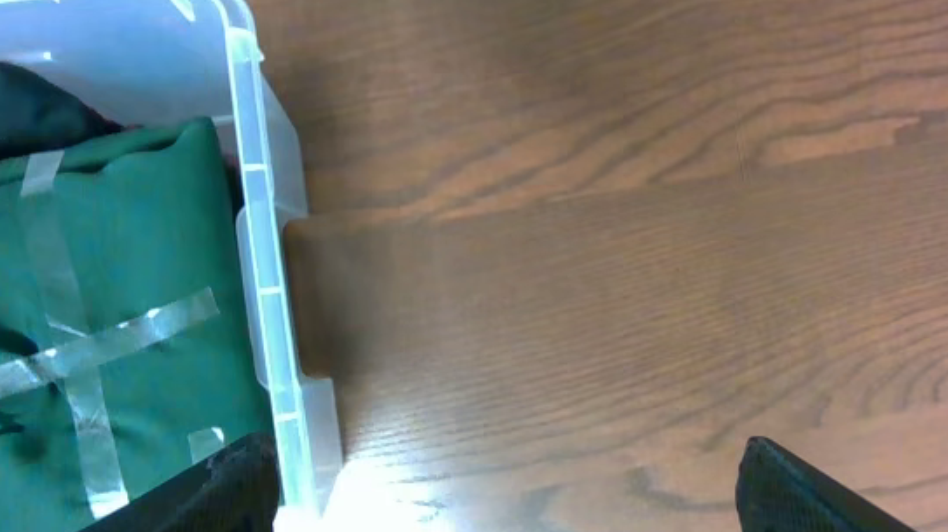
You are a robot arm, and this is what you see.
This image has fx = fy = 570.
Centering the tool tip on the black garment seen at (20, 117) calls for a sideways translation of 22.8 centimetres to the left.
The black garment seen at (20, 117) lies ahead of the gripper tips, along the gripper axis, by 19.5 centimetres.
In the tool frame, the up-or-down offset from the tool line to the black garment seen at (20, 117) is 2.9 centimetres up.
